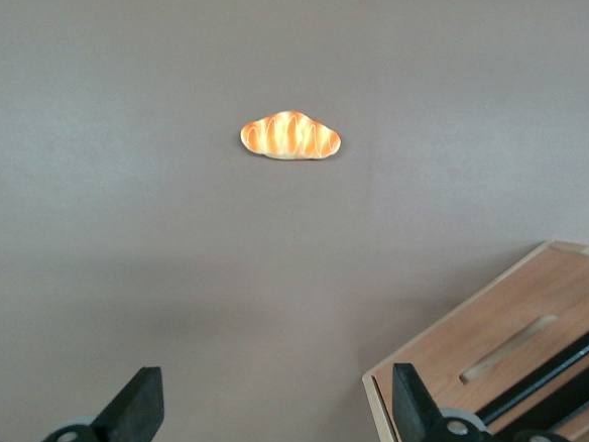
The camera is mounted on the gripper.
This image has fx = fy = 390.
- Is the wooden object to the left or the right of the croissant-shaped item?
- Right
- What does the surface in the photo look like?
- It is a plain, smooth grey surface.
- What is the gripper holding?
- Nothing
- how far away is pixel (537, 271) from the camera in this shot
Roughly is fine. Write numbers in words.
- four hundred eighty-nine millimetres
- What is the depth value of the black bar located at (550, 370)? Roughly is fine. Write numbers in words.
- three hundred eight millimetres
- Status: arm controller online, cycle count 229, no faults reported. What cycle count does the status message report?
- The reported cycle count is 229.
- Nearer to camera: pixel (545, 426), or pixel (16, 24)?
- pixel (545, 426)
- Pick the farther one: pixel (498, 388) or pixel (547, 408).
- pixel (498, 388)
